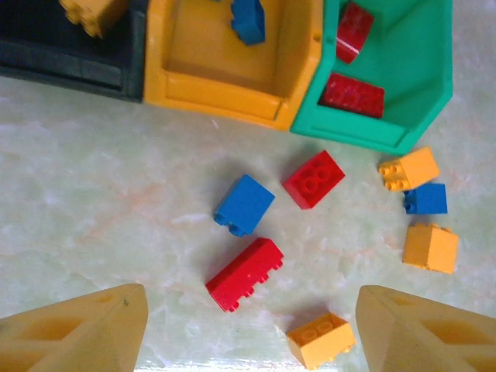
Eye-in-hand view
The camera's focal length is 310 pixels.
(1) After swapping the long red brick @ <245, 273> with the orange brick @ <320, 339>, is the orange brick @ <320, 339> on the right or left side of the long red brick @ <245, 273>, as seen by the camera?
Solution: left
(2) Going from the bottom of the image toward the top, which do you get to later: the blue brick @ <245, 204> or the orange brick @ <320, 339>?
Solution: the blue brick
(3) Were the orange brick @ <320, 339> moved across to the gripper's other side, would it appear left of the gripper in the image?
Solution: yes
(4) If the image were displayed upside down on a monitor, which of the blue brick @ <245, 204> or the long red brick @ <245, 273> would a viewer see further down the screen?
Solution: the blue brick
